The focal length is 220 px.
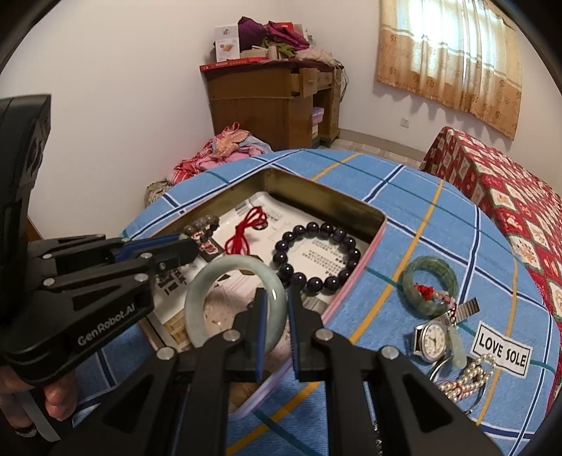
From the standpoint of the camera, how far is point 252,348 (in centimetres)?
7.3

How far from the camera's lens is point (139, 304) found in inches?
3.29

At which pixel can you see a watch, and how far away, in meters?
[430, 339], 0.121 meters

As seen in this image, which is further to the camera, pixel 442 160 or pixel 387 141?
pixel 387 141

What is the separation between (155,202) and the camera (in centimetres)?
26.6

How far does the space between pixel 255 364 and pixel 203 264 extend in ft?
0.471

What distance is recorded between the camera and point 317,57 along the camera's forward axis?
1028mm

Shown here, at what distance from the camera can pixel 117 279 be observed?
7.9 cm

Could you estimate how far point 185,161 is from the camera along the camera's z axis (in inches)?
45.73

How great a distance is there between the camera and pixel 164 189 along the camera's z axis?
1010 mm

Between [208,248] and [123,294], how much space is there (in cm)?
13.6

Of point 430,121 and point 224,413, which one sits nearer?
point 224,413

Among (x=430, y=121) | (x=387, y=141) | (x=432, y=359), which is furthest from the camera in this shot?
(x=387, y=141)

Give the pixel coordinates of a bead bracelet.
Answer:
[316,256]

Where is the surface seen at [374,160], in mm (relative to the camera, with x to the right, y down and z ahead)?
(173, -136, 325)

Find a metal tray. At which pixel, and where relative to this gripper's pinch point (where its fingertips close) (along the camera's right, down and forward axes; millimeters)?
(327, 198), offset (52, -78, 83)

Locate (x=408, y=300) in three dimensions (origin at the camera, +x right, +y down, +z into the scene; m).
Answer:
(0.117, 0.053, 0.156)

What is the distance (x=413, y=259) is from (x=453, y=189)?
0.694 ft

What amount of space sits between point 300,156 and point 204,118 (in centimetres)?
115.5

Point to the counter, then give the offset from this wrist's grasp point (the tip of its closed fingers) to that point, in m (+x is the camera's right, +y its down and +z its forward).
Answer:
(415, 225), offset (0.166, -0.054, 0.088)

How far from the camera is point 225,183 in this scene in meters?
0.287
